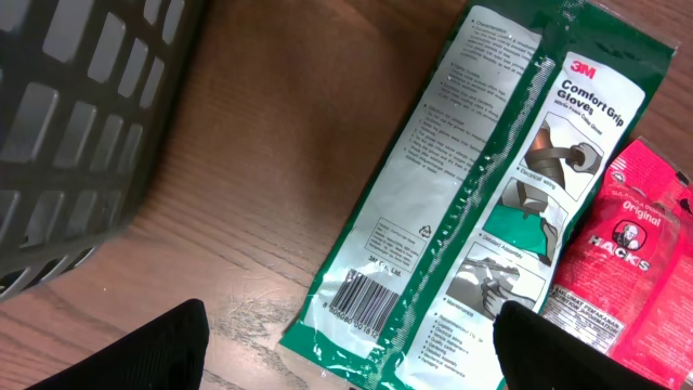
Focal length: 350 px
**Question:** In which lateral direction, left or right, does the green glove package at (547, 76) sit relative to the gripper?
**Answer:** Right, as far as I can tell.

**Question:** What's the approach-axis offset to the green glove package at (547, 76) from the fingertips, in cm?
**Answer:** The green glove package at (547, 76): 16.3 cm.

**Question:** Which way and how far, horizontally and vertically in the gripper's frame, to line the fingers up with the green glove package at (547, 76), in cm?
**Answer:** Shift 12.9 cm right and 4.4 cm up.

